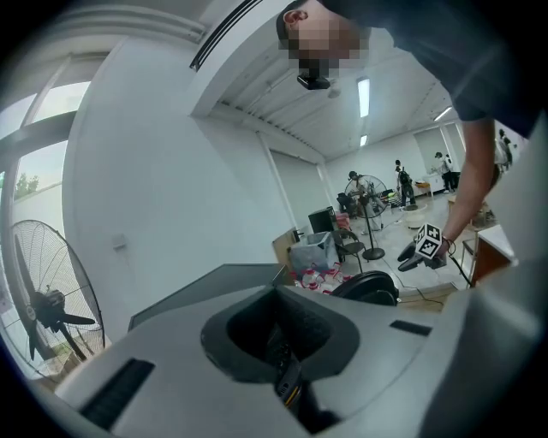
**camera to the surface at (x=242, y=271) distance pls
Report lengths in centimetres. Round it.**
Roughly 56 centimetres.

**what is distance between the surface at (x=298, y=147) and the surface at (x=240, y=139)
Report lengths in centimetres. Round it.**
191 centimetres

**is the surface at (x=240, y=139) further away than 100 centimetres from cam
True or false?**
True

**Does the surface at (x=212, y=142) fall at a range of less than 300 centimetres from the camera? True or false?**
True

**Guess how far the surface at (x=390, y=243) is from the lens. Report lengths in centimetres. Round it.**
That's 204 centimetres.

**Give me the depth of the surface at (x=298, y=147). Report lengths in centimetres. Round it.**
300 centimetres, roughly.

